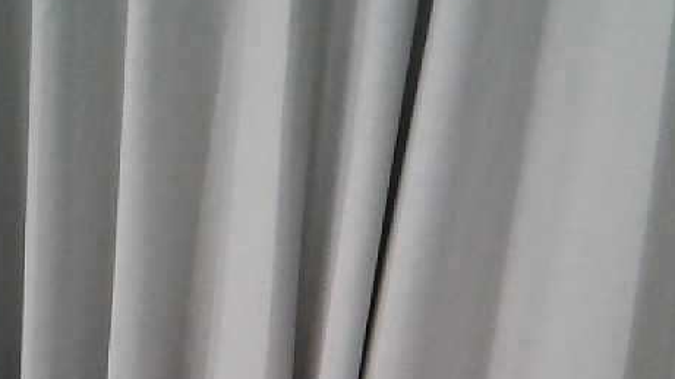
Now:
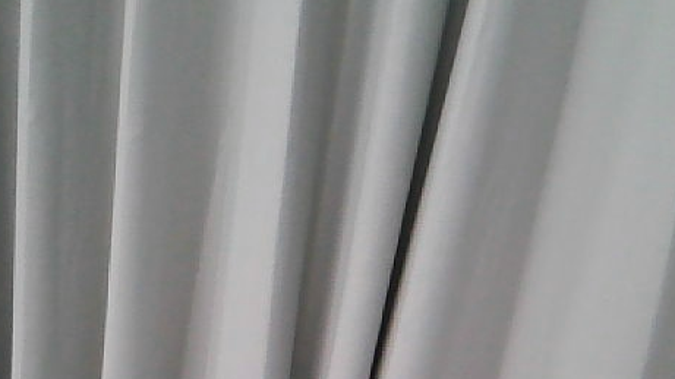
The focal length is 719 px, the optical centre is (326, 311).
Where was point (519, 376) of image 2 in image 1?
[524, 252]
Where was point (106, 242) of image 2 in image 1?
[118, 141]
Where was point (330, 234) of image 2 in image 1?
[333, 117]
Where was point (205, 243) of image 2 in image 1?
[214, 137]
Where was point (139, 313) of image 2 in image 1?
[152, 203]
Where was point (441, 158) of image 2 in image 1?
[437, 28]
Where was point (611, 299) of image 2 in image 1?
[608, 159]
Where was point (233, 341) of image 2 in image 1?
[243, 225]
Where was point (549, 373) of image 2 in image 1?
[553, 243]
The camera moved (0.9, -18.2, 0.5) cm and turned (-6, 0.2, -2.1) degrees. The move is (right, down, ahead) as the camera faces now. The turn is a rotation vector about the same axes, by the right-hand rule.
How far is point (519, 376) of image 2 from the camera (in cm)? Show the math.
In image 1: (524, 252)
Lens distortion: small
With the camera's turn undone = (524, 252) rotated by (6, -0.2, 2.1) degrees = (527, 183)
Disparity in y = 183 - 376 = -193 px
Pixels from centre = 183 - 311 = -128 px
Depth = (focal length · move down - pixels from centre · move ahead) / disparity = (719 · (-18.2) - (-128) · 0.5) / (-193) = (-13085.8 - (-64)) / (-193) = -13021.8 / (-193) = 67.5 cm
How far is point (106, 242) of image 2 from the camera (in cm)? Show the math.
In image 1: (118, 141)
Lens distortion: small
With the camera's turn undone = (118, 141) rotated by (6, -0.2, 2.1) degrees = (117, 51)
Disparity in y = 51 - 242 = -191 px
Pixels from centre = 51 - 311 = -260 px
Depth = (focal length · move down - pixels from centre · move ahead) / disparity = (719 · (-18.2) - (-260) · 0.5) / (-191) = (-13085.8 - (-130)) / (-191) = -12955.8 / (-191) = 67.8 cm
